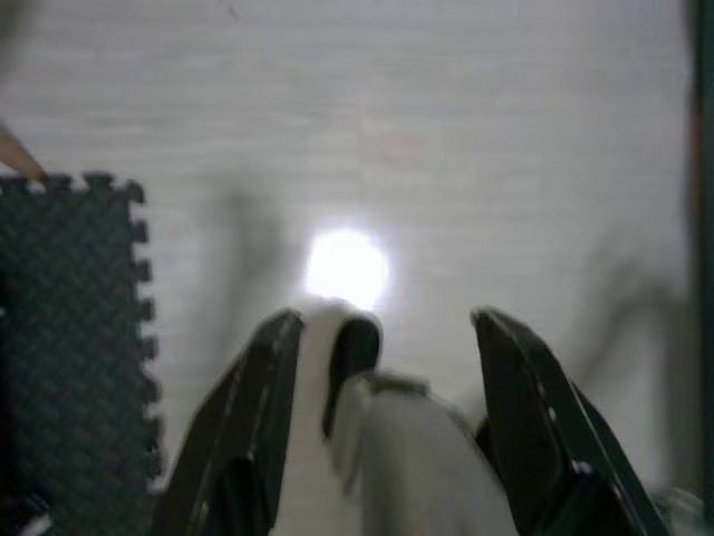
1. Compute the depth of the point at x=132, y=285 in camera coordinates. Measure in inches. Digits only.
25
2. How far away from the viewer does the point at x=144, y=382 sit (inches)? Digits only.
25
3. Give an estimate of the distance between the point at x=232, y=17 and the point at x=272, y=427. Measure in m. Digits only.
0.77
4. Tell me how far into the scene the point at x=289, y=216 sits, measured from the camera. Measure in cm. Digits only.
68
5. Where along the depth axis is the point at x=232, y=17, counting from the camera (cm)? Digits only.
70
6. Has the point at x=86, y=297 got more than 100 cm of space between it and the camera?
Nope
